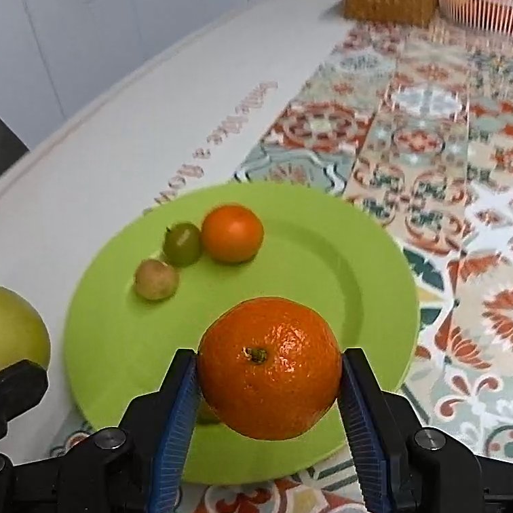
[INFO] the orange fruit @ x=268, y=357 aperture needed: 38 mm
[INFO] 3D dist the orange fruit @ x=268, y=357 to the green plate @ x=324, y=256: 184 mm
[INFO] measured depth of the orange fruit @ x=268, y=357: 97 mm
